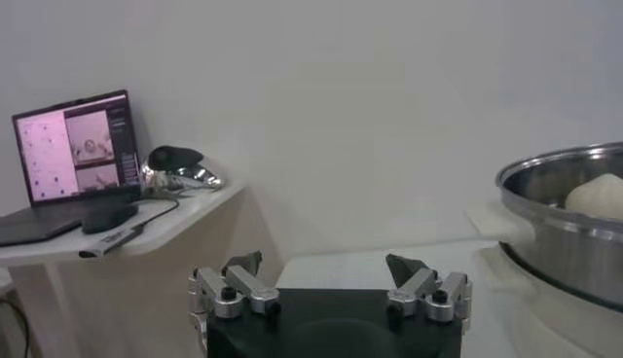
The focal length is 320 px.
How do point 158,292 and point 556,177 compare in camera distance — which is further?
point 158,292

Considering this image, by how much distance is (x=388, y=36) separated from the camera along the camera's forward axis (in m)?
0.635

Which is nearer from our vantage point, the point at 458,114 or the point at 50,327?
the point at 458,114

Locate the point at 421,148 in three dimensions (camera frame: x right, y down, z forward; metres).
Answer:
(0.230, -0.068, 0.675)

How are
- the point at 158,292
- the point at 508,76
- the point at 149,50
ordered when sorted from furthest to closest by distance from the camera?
1. the point at 158,292
2. the point at 149,50
3. the point at 508,76

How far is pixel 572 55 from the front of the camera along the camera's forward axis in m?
0.588

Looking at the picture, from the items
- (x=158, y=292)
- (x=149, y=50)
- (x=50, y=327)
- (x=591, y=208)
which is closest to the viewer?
(x=591, y=208)

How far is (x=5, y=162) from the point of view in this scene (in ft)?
2.834

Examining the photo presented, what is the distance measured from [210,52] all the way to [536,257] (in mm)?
694

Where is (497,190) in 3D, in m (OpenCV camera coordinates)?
(0.387, 0.020, 0.666)

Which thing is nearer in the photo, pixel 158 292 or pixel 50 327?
pixel 158 292

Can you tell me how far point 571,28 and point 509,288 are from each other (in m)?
0.544

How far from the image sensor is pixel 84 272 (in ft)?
2.961

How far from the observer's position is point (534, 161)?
416 millimetres

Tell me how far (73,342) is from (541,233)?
1.247m

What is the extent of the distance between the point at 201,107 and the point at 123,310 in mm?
638

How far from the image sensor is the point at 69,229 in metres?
0.567

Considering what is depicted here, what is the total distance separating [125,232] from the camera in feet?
1.486

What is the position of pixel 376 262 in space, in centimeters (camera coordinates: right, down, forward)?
(13.5, 17.5, 68.5)

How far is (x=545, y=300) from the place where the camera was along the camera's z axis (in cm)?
29.1

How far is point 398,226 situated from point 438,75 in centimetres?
32.9

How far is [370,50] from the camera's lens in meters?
0.647

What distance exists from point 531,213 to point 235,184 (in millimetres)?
572
